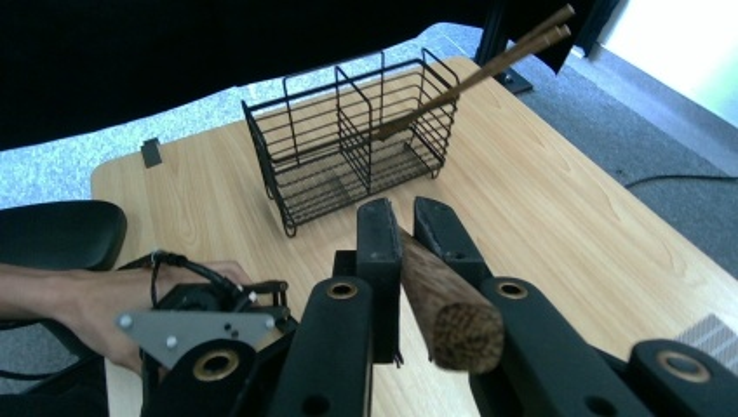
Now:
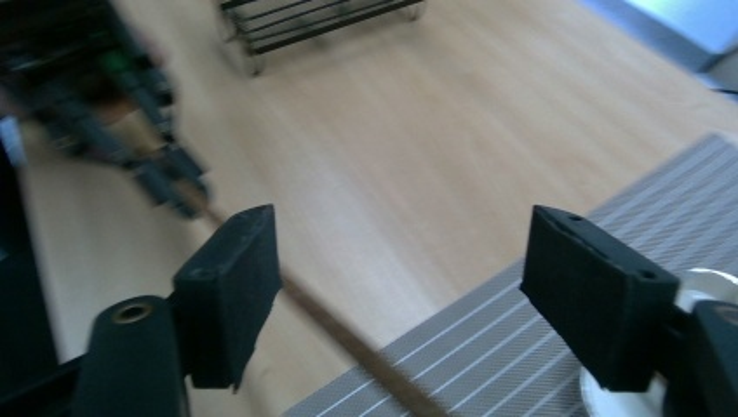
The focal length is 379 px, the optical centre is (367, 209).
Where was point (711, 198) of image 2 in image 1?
hidden
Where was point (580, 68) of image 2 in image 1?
[585, 234]
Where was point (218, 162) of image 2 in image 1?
hidden
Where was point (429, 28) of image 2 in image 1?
[447, 186]
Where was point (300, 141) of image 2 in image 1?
hidden
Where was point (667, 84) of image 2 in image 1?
[669, 254]
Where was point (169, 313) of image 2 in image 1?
on the gripper
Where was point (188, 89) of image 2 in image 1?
[238, 248]
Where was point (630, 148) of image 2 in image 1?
[626, 329]
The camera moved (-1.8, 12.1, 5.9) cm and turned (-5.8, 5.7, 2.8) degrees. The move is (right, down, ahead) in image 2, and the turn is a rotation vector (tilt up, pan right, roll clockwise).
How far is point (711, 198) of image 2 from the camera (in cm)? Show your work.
In image 1: hidden, so can't triangulate
Estimated depth ≈ 30.8 cm
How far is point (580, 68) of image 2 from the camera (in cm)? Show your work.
In image 1: (585, 234)
Lens distortion: small
Corrected for the turn = (585, 234) rotated by (5.8, -5.7, -2.8) degrees = (537, 186)
Disparity in y = 186 − 68 = 118 px
Pixels from centre = 186 − 209 = -23 px
Depth = (focal length × move down − pixels from centre × move ahead) / disparity = (379 × 12.1 − (-23) × 5.9) / 118 = (4585.9 − (-135.7)) / 118 = 4721.6 / 118 = 40.0 cm
